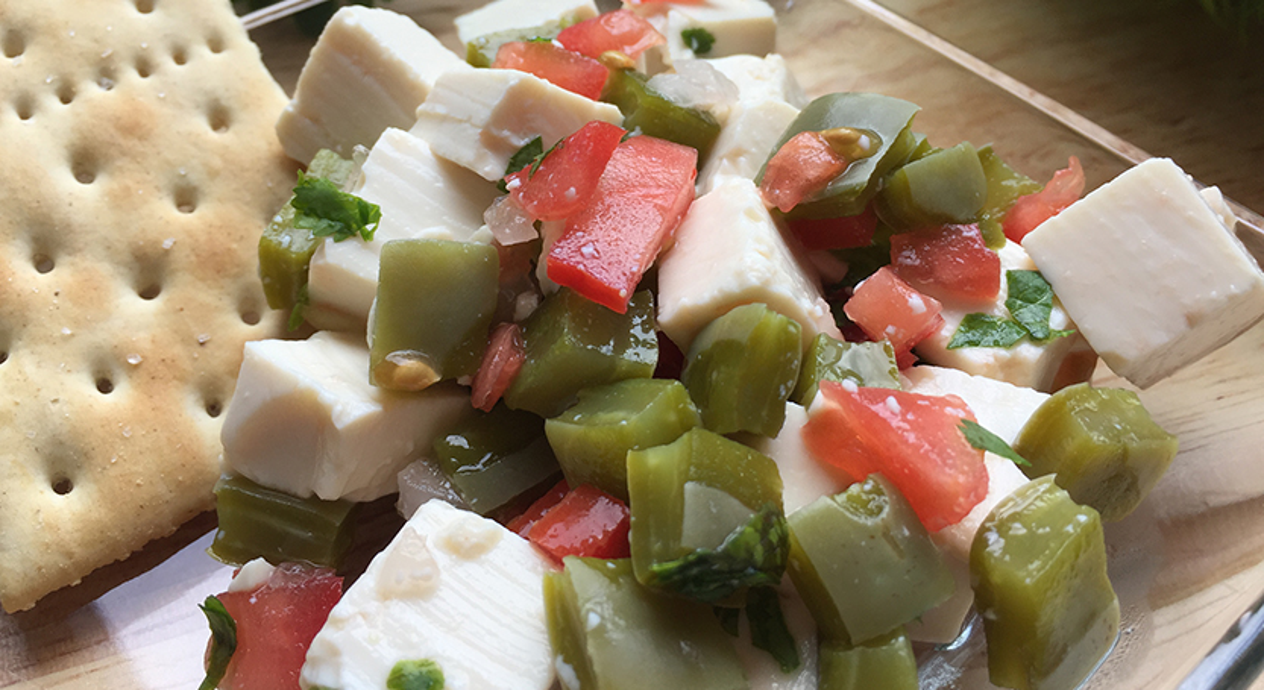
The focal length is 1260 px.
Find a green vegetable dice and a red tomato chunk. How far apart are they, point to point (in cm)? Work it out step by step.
Green vegetable dice: pixel (706, 517), depth ≈ 9.4 cm
Red tomato chunk: pixel (902, 446), depth ≈ 9.8 cm
Difference in the image plane ≈ 1.6 cm
Depth difference = 9.8 - 9.4 = 0.4 cm
Distance = sqrt(difference in the image plane^2 + depth difference^2) = sqrt(1.6^2 + 0.4^2) = 1.6 cm
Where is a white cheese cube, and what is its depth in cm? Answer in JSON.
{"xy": [328, 420], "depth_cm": 10.5}
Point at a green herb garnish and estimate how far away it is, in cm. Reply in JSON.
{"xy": [333, 211], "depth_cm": 11.5}
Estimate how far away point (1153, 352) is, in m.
0.115
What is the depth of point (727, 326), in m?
0.104
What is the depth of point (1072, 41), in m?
0.164
